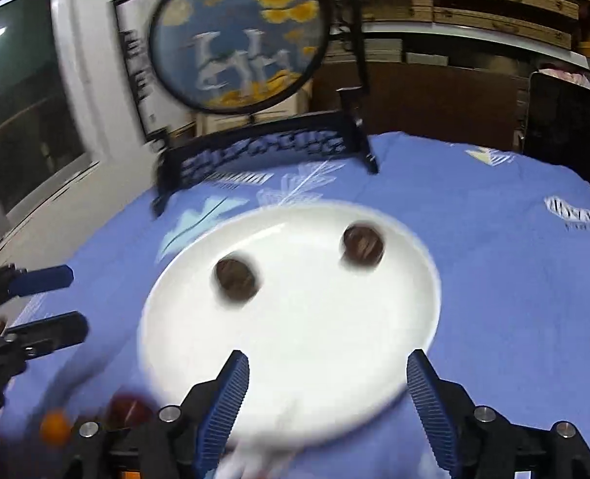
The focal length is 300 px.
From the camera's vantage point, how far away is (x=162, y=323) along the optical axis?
24.7cm

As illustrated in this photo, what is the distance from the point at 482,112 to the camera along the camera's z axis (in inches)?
35.07

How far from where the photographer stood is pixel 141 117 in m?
0.461

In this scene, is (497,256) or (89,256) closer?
(497,256)

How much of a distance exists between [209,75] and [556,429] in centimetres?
56.0

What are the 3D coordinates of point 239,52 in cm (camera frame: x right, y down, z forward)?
(-9.9, -31.1, 42.1)

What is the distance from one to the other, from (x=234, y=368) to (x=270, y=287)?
0.188 m

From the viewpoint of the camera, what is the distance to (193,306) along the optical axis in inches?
10.94

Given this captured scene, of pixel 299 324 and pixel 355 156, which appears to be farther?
pixel 355 156

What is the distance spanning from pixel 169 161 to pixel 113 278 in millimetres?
241

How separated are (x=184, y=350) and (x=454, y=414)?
8.97 inches

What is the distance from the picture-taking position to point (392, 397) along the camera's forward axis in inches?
5.93

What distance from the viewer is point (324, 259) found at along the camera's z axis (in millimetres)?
302

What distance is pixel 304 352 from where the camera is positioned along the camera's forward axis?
0.725 ft

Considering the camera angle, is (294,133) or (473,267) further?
(294,133)

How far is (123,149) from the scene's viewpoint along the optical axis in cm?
123.8

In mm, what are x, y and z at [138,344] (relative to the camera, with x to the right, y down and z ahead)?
(-161, 99, 260)

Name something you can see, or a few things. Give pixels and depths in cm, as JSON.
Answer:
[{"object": "plate", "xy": [327, 385], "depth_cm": 19.3}]
